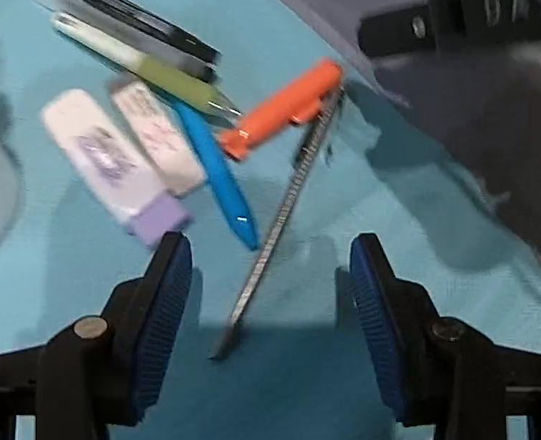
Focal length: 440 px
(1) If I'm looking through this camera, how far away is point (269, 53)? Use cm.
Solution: 20.6
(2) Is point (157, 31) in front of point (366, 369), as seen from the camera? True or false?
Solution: false
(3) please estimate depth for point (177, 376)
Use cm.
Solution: 14.2
